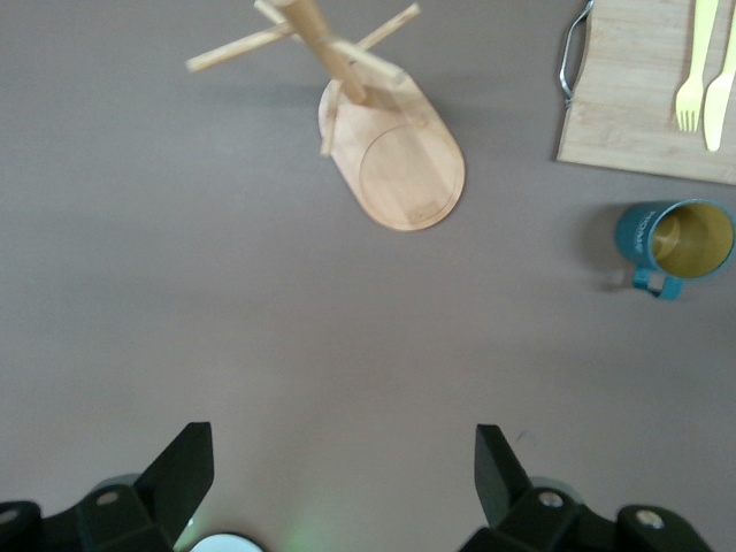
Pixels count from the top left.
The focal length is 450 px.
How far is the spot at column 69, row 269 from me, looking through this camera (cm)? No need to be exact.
about 64 cm

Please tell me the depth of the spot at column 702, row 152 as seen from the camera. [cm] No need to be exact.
about 50 cm

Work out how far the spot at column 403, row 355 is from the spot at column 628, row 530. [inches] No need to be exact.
about 20 in

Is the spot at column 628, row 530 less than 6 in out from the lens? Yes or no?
yes

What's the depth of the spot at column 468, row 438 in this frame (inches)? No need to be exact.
about 24 in

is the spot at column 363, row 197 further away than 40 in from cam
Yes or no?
no

